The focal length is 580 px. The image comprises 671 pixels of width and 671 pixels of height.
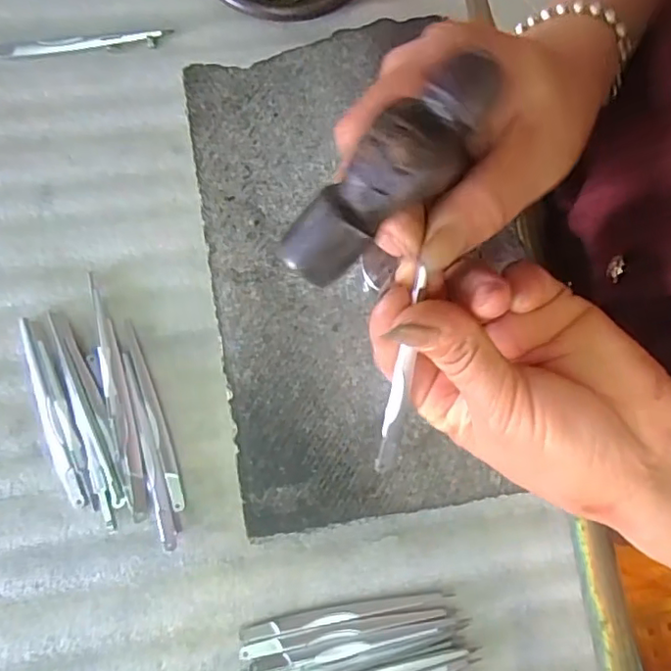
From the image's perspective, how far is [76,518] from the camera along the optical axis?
0.305 metres

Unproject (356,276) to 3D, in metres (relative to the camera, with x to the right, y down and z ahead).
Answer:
(0.010, -0.028, 0.273)

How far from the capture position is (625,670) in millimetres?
294

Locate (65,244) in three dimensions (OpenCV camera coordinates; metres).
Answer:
(-0.150, -0.051, 0.333)

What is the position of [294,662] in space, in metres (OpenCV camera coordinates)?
(-0.019, 0.159, 0.288)

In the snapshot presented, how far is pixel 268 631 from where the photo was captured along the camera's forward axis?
29.5 centimetres

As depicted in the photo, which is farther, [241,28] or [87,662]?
[241,28]

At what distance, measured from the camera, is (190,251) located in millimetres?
331

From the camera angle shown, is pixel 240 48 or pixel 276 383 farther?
pixel 240 48

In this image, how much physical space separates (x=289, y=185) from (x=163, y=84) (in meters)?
0.132

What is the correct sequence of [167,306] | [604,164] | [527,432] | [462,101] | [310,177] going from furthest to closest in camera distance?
[167,306], [310,177], [604,164], [527,432], [462,101]

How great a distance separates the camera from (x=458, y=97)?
0.403 ft

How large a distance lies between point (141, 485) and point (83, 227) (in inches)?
5.78

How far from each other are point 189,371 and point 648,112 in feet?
0.819

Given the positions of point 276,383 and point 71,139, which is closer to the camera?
point 276,383

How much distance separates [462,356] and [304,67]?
18.4 cm

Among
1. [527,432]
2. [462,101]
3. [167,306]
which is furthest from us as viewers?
[167,306]

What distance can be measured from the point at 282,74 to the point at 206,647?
0.287 meters

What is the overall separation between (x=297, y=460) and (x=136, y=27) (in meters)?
0.282

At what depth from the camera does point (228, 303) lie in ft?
0.885

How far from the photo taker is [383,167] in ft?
0.417

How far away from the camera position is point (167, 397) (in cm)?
31.5

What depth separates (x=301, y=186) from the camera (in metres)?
0.282
